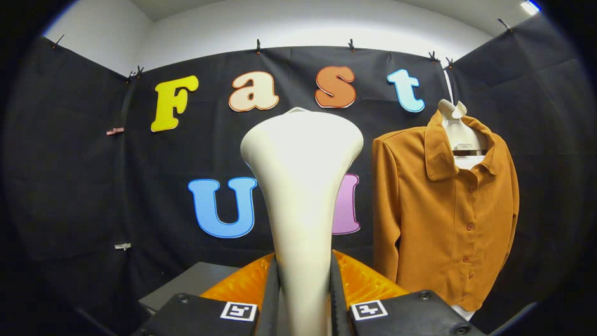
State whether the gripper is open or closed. Closed around a white object
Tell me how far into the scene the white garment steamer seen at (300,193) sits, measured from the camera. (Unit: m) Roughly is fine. About 0.12 meters from the camera.
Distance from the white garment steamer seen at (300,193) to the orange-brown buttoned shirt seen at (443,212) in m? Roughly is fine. Just about 0.38 meters.
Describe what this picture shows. A gripper holds a white object in front of a black cloth backdrop with colorful letters and an orange-brown shirt on a hanger.
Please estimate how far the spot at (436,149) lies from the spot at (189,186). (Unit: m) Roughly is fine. Straight line: 1.00 meters.
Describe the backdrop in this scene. Black fabric hung on the walls
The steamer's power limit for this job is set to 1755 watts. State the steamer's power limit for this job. The power limit is 1755 watts.
